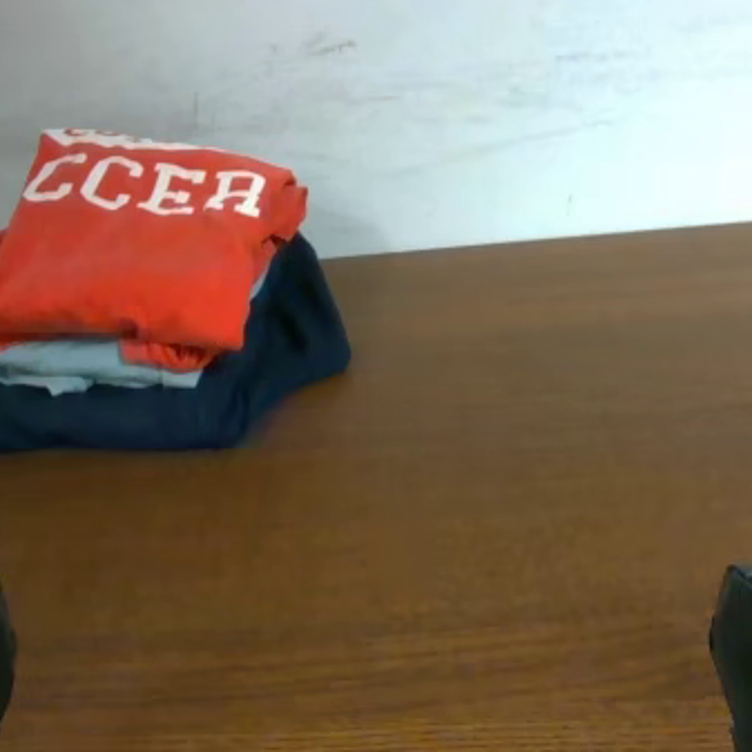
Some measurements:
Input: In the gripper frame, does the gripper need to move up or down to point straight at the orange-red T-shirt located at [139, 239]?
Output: down
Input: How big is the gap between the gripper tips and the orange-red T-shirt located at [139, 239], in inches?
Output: ~14.0 inches
